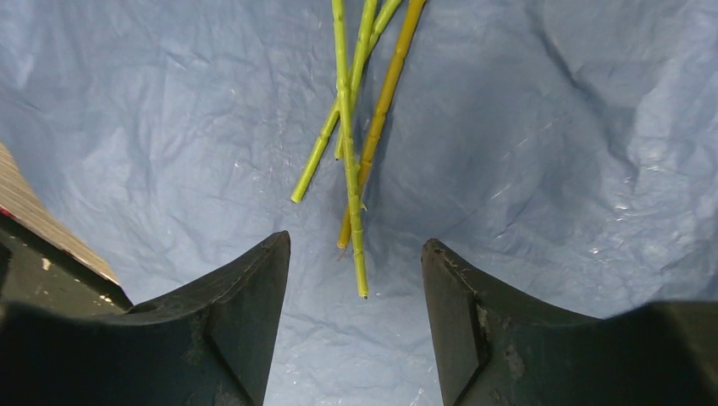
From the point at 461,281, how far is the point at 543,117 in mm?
91

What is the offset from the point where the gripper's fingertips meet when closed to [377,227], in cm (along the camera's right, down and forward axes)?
(1.1, -0.5, 3.4)

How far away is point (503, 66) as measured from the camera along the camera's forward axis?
0.150 m

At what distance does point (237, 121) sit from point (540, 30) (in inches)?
5.68

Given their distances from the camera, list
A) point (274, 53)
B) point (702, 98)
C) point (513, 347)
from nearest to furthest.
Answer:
point (513, 347)
point (702, 98)
point (274, 53)

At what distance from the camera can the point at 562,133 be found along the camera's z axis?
0.484 ft

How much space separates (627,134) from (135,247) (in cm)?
26.0

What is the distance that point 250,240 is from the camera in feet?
0.679

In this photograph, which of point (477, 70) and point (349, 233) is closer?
point (477, 70)

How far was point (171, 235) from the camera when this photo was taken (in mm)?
216

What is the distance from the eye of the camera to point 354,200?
169 millimetres

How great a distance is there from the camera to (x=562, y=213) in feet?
0.507

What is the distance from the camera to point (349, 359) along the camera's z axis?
0.206 metres

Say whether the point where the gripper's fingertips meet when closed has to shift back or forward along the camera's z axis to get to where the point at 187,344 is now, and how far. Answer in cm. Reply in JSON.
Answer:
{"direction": "back", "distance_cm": 8.6}

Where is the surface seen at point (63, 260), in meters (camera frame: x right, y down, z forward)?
(-0.213, 0.040, 0.260)

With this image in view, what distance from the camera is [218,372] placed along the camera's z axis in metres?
0.077

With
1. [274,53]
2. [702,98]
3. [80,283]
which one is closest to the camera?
[702,98]

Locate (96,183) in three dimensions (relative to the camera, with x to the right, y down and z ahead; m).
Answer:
(-0.155, -0.012, 0.212)

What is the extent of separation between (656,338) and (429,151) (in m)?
0.136

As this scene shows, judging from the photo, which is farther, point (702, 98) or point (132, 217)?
point (132, 217)

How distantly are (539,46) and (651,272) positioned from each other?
0.101 metres

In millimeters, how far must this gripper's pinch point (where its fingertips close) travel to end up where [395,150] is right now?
52

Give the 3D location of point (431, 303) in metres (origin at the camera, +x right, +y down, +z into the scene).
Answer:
(0.025, 0.035, 0.130)

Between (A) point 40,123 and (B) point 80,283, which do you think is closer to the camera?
(A) point 40,123

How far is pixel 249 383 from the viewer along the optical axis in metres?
0.099

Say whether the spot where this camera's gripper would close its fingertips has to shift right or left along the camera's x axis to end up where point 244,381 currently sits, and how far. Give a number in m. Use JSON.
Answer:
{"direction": "left", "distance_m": 0.027}
